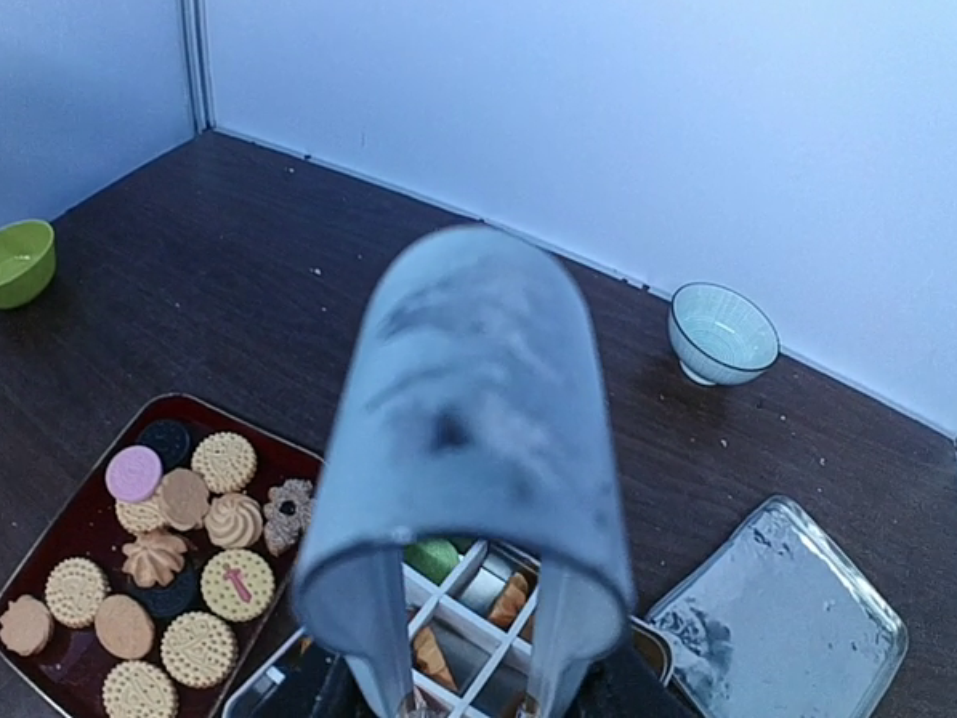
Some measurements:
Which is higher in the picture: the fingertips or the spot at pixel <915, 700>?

The fingertips.

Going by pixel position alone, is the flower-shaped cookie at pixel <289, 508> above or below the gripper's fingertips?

Above.

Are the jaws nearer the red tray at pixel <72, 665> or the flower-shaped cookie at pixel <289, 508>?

The flower-shaped cookie.

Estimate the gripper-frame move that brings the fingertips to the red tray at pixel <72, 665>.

Left 24.2 cm, down 19.7 cm and forward 6.6 cm.

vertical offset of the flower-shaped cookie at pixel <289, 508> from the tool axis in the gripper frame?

Down 15.4 cm.

